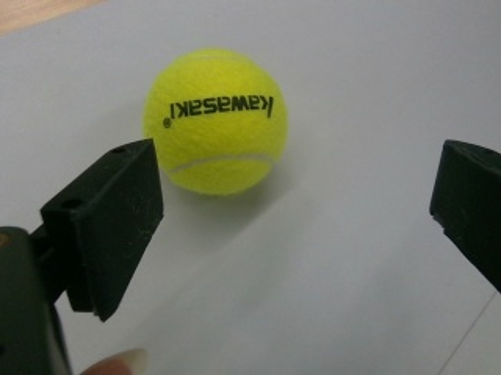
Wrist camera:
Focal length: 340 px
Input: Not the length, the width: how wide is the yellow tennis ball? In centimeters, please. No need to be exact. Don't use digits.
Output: six centimetres
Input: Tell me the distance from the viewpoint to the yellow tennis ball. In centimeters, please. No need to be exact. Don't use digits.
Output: thirteen centimetres
